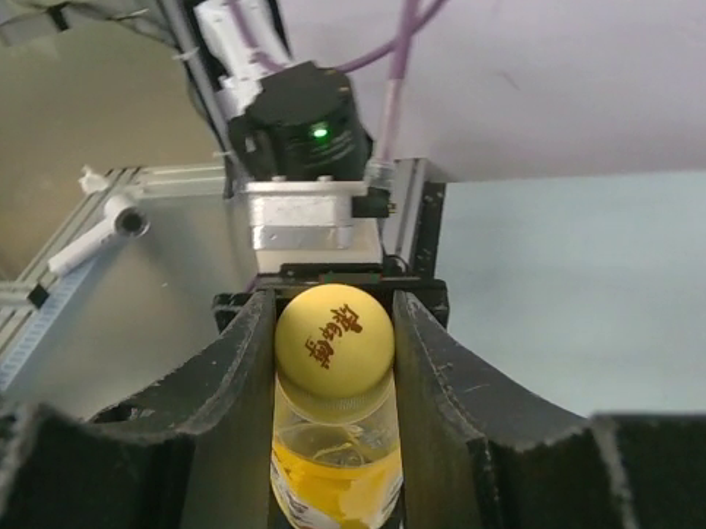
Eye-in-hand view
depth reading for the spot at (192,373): 3.6 inches
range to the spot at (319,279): 10.6 inches
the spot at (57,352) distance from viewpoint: 28.4 inches
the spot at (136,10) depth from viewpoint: 28.5 inches
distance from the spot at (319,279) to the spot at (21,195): 48.9 inches
